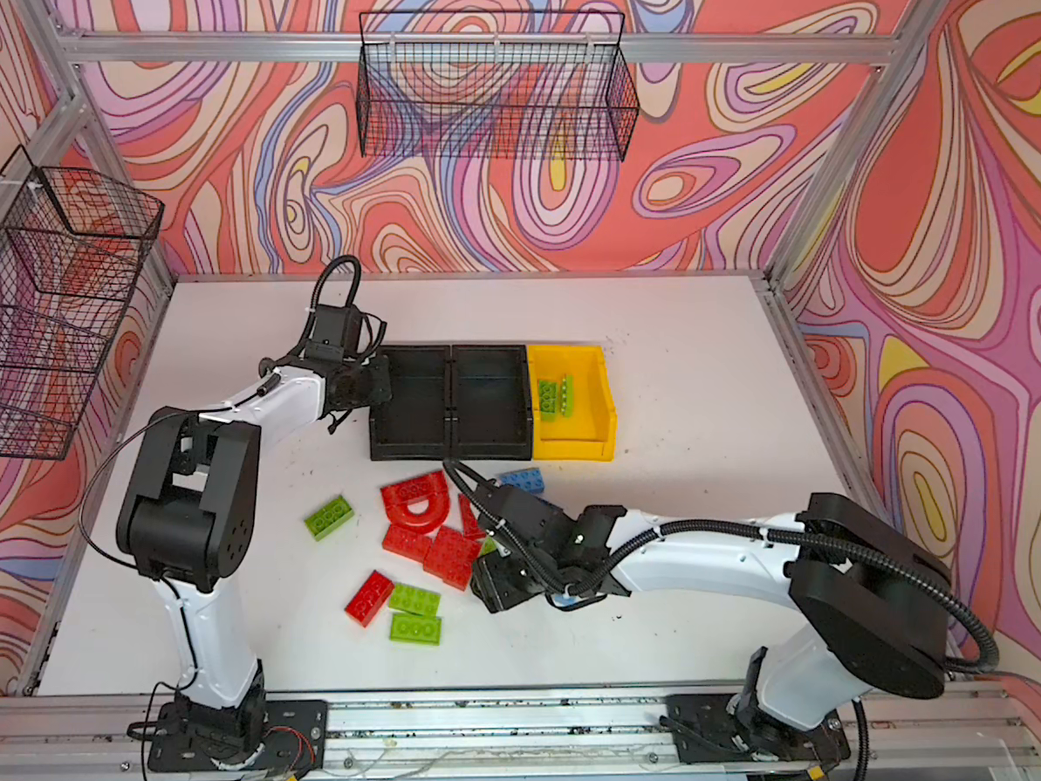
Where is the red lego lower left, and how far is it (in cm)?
(376, 588), 84.0 cm
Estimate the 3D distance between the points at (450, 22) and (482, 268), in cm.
47.6
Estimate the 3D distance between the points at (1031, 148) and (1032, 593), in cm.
51.0
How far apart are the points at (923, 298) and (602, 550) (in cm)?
64.9
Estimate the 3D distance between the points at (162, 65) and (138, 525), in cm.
73.4
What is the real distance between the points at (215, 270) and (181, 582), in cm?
84.7
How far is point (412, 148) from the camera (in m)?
1.09
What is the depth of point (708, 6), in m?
0.91
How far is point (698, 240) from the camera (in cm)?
124.8
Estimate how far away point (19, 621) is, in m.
0.83
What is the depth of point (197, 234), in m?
1.21
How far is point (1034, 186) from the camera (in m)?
0.73
